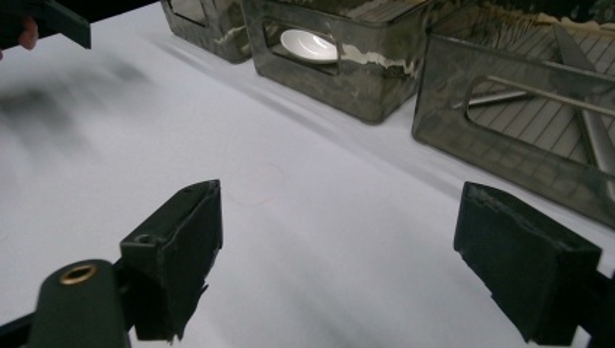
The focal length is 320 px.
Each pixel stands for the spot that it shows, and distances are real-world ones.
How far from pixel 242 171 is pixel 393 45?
131 mm

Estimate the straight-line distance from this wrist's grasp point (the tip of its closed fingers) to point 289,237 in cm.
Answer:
7.6

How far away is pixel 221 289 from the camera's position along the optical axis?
16.3 cm

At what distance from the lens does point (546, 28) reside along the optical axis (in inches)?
12.80

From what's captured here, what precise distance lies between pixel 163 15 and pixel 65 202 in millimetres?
366

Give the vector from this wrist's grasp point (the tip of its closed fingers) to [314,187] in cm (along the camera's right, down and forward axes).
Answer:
(-0.4, 0.2, 9.2)

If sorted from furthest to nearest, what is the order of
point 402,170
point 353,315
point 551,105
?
point 551,105, point 402,170, point 353,315

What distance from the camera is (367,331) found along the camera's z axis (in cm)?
14.1

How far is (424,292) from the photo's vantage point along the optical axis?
151 mm

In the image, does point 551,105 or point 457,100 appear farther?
point 551,105

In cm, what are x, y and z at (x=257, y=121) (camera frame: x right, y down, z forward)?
(-4.1, -4.4, 26.1)

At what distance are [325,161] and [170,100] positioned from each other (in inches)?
6.86

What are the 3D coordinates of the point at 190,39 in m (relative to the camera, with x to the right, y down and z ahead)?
(-0.141, -0.163, 0.381)

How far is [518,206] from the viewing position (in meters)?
0.078

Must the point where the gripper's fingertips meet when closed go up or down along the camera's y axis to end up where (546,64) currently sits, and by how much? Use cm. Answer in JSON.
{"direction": "up", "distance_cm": 5.7}

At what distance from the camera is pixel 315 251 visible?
17.2 centimetres

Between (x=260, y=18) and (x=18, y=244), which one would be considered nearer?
(x=18, y=244)

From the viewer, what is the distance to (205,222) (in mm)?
81

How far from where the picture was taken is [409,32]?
209mm

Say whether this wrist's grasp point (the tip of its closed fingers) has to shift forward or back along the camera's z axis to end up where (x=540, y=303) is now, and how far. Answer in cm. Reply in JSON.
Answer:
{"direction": "back", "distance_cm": 4.7}

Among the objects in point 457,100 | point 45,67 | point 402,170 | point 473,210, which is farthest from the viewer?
point 45,67

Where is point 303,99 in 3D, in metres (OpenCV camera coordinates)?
(-0.003, -0.065, 0.276)

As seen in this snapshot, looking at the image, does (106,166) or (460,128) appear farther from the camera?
(106,166)

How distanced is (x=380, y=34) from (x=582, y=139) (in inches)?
6.05

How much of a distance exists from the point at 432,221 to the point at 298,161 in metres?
0.096

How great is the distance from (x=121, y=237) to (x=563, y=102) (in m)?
0.250

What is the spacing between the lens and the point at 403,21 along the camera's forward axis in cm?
19.7
